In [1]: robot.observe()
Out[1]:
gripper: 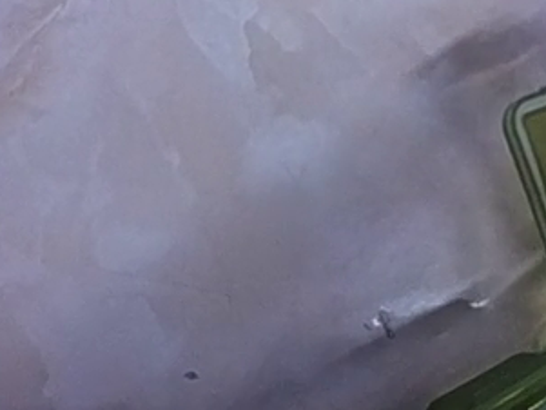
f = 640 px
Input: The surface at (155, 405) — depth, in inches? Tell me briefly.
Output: Approximately 4.3 inches.
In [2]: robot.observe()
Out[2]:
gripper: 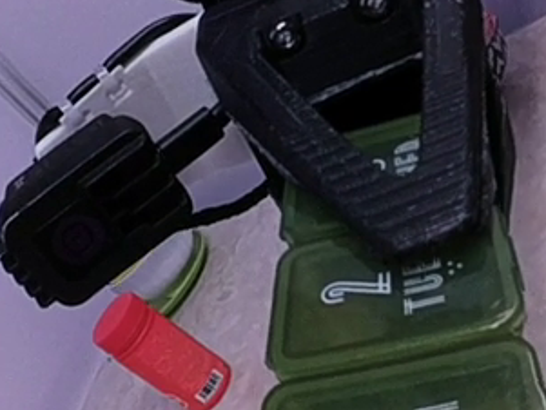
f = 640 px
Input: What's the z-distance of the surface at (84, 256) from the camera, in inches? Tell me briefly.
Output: I'd estimate 6.7 inches.
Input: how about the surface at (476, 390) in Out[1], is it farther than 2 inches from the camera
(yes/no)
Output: Yes
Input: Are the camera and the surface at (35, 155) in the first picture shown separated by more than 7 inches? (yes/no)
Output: No
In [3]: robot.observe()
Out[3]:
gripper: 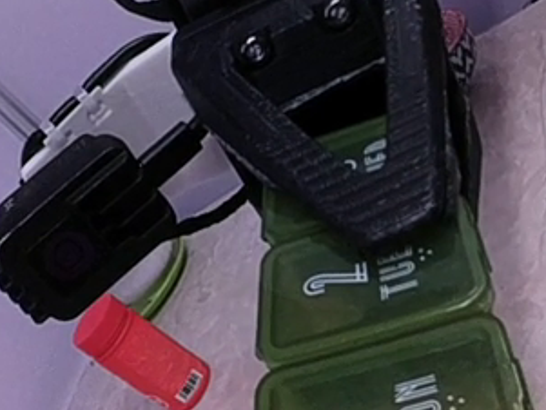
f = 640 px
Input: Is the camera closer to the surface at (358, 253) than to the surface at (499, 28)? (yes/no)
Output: Yes
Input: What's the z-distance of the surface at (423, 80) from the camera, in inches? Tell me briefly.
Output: Depth: 4.8 inches.
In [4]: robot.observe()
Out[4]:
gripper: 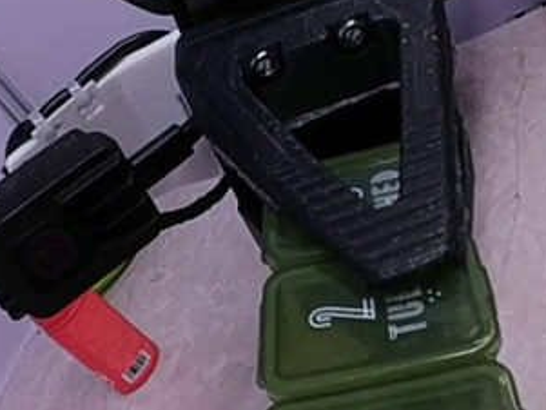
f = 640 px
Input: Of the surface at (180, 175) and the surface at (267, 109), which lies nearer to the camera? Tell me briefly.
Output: I'd say the surface at (267, 109).
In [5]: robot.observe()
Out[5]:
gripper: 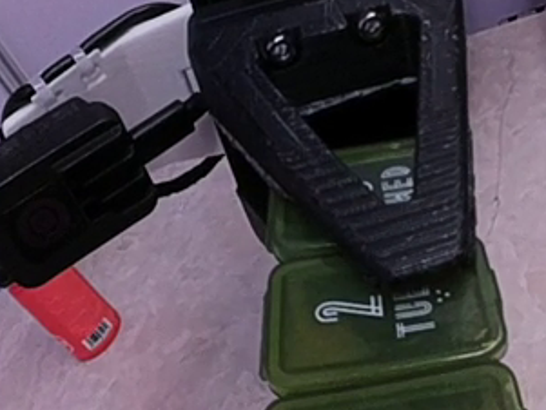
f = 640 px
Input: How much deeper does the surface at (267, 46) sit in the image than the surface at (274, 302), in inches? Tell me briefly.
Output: By about 1.1 inches.
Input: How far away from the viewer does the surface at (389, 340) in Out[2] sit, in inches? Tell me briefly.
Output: Estimated at 3.5 inches.
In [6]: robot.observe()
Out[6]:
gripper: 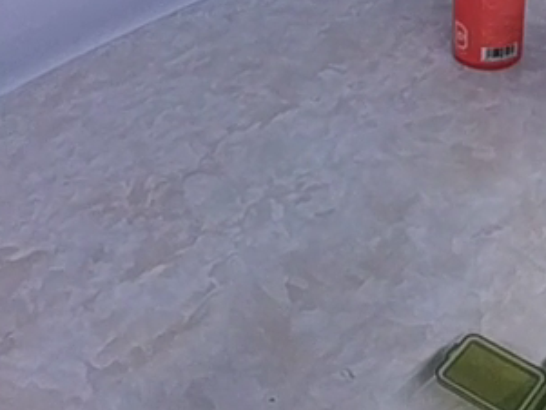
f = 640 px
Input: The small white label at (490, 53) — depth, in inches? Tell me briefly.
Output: That's 16.7 inches.
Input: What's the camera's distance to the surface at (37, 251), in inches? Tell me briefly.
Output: Its depth is about 14.8 inches.
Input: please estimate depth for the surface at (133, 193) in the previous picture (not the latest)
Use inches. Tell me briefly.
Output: Around 6.9 inches.
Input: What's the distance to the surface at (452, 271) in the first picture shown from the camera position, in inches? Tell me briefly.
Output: It's 4.8 inches away.
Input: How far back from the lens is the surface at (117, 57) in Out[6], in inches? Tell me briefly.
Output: 21.4 inches or so.
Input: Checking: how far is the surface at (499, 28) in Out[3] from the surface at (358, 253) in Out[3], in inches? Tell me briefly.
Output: 20.1 inches
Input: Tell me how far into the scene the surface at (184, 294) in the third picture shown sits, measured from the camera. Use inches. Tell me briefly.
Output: About 26.8 inches from the camera.
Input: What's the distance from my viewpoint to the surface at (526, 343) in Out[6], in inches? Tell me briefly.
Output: Approximately 10.7 inches.
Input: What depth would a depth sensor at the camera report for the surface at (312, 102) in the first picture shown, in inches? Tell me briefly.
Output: Around 4.8 inches.
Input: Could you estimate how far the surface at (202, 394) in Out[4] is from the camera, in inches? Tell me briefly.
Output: I'd estimate 17.6 inches.
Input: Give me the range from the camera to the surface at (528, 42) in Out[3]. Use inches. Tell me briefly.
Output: Depth: 19.4 inches.
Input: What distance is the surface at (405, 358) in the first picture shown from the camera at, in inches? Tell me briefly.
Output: I'd say 4.6 inches.
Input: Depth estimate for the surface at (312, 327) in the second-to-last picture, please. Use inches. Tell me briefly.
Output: Somewhere near 4.2 inches.
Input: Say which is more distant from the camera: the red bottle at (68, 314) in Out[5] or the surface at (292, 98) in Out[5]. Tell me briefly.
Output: It's the red bottle at (68, 314) in Out[5].
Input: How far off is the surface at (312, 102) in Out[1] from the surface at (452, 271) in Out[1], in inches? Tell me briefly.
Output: 1.7 inches or so.
